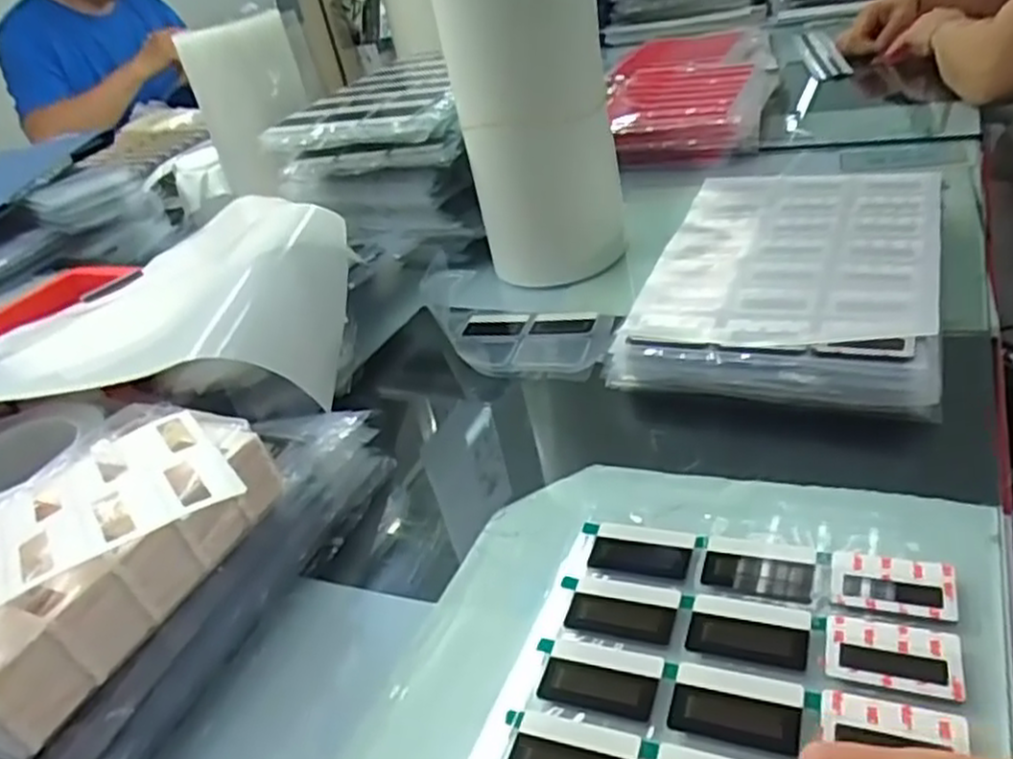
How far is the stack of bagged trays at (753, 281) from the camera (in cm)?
59.9
